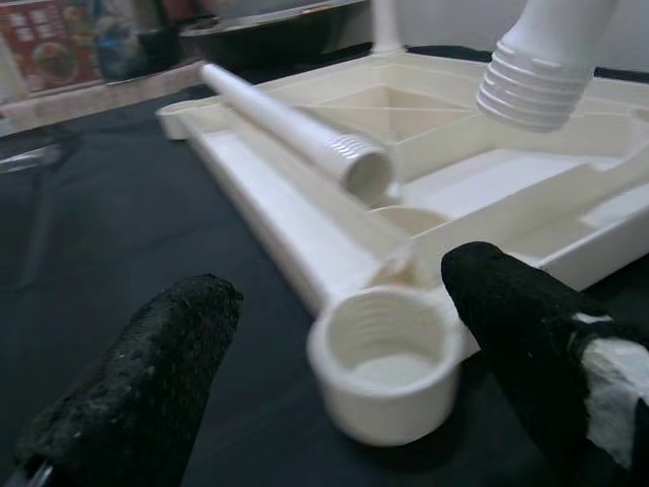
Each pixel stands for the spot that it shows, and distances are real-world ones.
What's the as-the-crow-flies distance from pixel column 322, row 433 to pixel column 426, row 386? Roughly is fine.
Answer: 57 millimeters
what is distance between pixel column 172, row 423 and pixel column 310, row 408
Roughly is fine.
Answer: 120 millimeters
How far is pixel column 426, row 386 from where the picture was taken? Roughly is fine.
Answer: 133 millimeters
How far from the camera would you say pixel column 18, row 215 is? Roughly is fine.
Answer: 404 millimeters
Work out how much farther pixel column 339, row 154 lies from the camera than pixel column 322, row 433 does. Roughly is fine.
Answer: 107 millimeters
